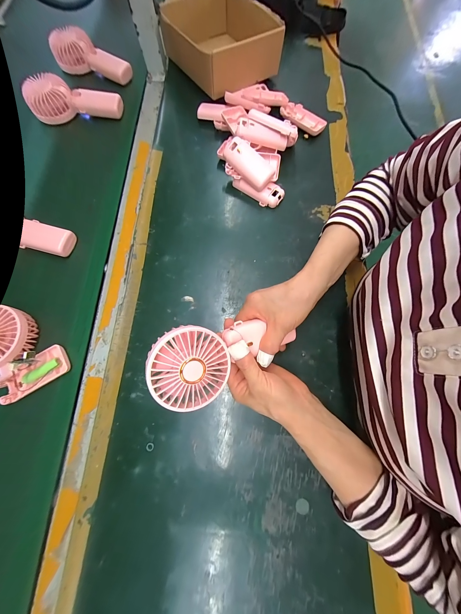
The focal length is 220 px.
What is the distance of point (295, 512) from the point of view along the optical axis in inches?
10.83

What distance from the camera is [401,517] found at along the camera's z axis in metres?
0.213

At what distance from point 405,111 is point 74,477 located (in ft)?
8.596

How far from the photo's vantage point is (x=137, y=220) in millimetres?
386

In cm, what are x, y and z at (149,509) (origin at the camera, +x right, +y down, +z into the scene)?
(-10.1, 25.3, 27.2)

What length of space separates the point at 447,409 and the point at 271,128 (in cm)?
46.2

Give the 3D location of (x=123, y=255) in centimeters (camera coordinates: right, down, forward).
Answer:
(-17.9, -8.6, 36.6)

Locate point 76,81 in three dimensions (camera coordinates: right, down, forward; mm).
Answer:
(-372, -545, 528)

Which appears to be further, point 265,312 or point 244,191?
point 244,191

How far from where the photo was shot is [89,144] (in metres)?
0.522

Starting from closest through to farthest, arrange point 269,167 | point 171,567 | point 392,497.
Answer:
1. point 392,497
2. point 171,567
3. point 269,167

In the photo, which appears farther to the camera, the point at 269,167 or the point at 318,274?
the point at 269,167

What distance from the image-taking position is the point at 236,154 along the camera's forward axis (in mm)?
375

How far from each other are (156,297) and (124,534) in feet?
0.995

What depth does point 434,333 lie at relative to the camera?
0.185 m

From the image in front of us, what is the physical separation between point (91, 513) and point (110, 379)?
0.157m

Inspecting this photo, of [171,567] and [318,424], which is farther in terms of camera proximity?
[171,567]

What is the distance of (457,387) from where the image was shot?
6.42 inches

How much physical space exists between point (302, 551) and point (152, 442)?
0.734 ft

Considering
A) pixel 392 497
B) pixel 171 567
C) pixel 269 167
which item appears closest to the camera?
pixel 392 497

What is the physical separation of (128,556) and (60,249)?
0.429 m

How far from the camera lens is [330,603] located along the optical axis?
251 mm

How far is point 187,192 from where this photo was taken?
413 mm
